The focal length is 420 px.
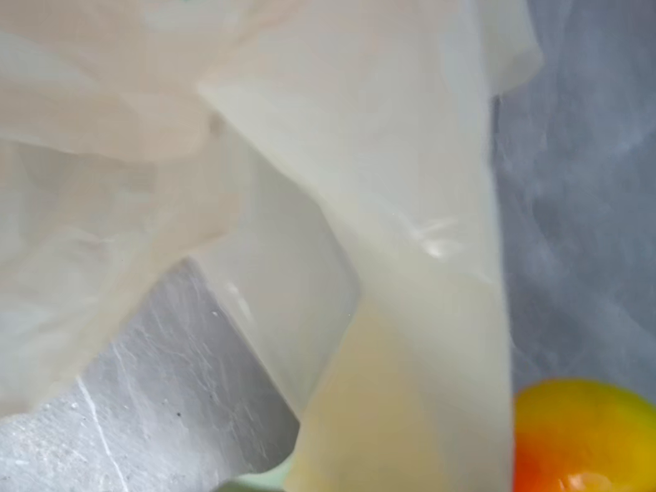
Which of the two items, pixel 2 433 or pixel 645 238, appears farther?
pixel 645 238

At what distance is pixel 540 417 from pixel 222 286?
16.2 centimetres

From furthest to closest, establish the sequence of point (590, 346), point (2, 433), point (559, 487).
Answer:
1. point (590, 346)
2. point (2, 433)
3. point (559, 487)

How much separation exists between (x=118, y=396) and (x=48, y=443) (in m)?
0.044

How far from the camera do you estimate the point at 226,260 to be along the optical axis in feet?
0.771

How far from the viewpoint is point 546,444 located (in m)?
0.146

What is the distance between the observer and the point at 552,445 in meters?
0.145

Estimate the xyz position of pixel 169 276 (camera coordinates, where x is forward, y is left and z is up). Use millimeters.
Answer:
(230, 89, -16)

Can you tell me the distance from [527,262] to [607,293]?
0.170 ft

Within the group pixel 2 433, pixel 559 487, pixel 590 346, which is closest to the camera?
pixel 559 487

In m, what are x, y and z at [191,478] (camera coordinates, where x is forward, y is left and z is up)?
(0.220, 0.075, -0.120)

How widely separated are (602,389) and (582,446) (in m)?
0.021

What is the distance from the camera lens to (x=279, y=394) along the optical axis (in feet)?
0.753

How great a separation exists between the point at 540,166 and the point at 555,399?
15.2cm

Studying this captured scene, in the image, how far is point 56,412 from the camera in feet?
0.710

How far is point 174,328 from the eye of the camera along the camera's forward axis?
22.8 centimetres

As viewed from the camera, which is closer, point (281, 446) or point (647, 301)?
point (281, 446)

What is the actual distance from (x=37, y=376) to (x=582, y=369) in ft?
1.016

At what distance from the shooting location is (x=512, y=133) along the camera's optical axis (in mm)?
262

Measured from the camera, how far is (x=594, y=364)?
25.3cm

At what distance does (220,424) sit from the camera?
0.737 feet

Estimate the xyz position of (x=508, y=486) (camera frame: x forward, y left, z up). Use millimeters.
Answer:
(91, -39, -49)
